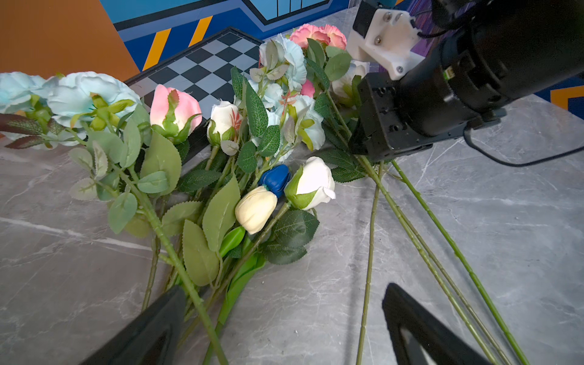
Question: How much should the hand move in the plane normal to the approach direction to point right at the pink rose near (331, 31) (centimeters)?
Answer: Move 6.4 centimeters right and 13.2 centimeters up.

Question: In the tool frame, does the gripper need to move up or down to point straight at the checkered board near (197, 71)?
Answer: The gripper should go up.

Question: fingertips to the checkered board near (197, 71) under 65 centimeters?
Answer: yes

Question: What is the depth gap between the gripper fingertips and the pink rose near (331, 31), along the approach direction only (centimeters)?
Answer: Roughly 28.0 centimeters ahead of the tips.

